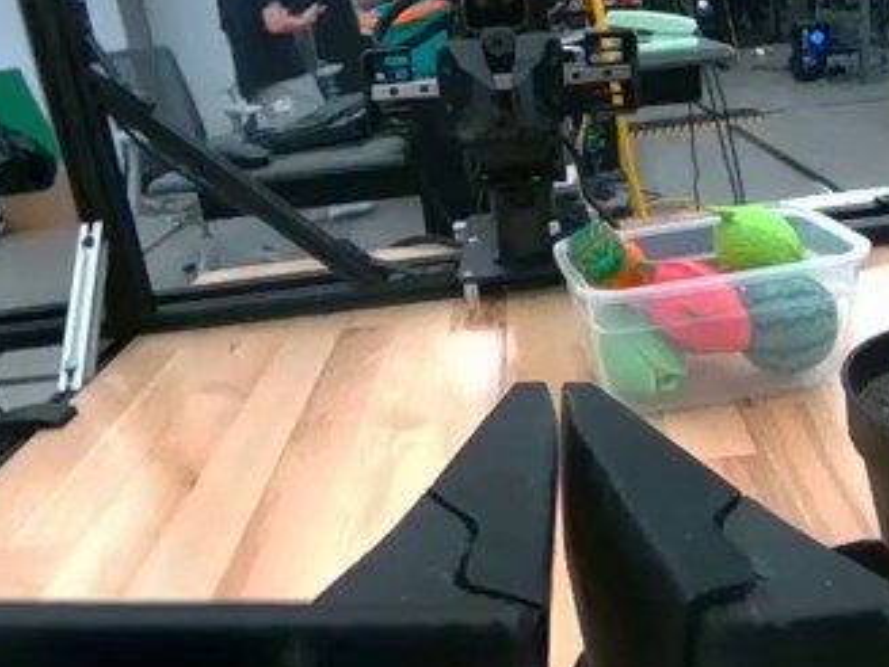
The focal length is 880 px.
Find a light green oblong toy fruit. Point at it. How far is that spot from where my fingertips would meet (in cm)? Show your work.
Where the fingertips would meet: pixel (566, 416), depth ≈ 10.9 cm
Light green oblong toy fruit: pixel (754, 237), depth ≈ 54.4 cm
Forward = object depth - fingertip depth = 54.4 - 10.9 = 43.5 cm
Right of the fingertips ≈ 15.9 cm
Down from the fingertips ≈ -3.7 cm
Straight-line distance = sqrt(forward^2 + right^2 + down^2) = sqrt(43.5^2 + 15.9^2 + (-3.7)^2) = 46.5 cm
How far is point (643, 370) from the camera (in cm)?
50.9
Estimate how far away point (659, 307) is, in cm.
49.4
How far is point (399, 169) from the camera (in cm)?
113.8
